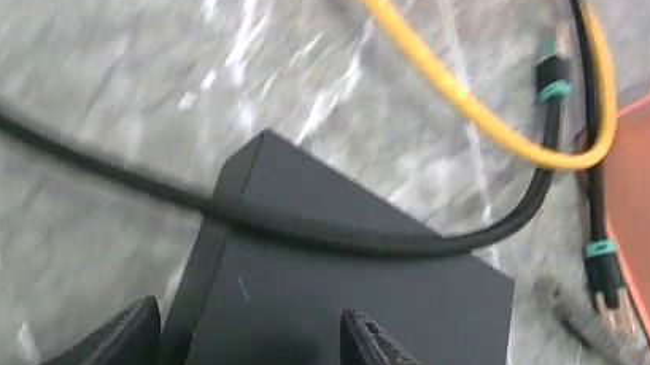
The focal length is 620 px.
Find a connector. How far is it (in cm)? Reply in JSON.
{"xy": [606, 284], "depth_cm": 25.8}
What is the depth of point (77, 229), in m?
0.16
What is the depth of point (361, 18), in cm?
23.5
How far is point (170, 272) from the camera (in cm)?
16.9
